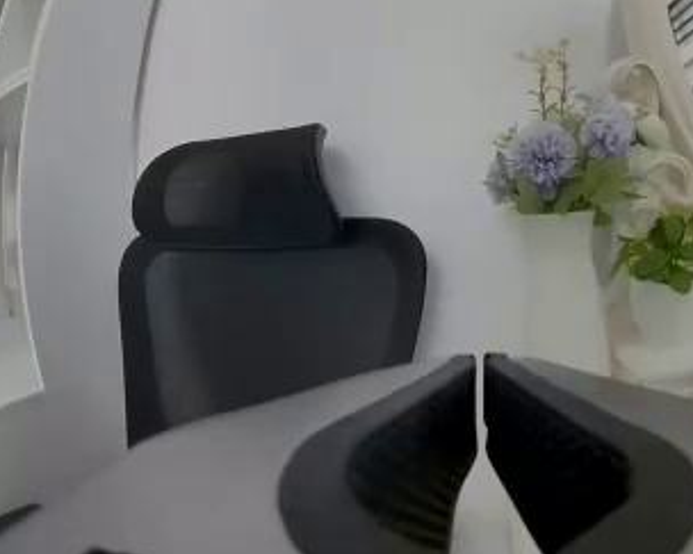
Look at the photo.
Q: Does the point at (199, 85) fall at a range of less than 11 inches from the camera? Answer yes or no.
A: no
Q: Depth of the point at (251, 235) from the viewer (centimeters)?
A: about 51 centimeters
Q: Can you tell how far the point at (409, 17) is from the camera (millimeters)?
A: about 427 millimeters
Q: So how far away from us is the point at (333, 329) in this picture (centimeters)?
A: about 46 centimeters
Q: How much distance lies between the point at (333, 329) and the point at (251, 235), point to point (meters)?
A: about 0.17 meters
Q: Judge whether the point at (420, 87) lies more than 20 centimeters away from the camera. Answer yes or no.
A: yes
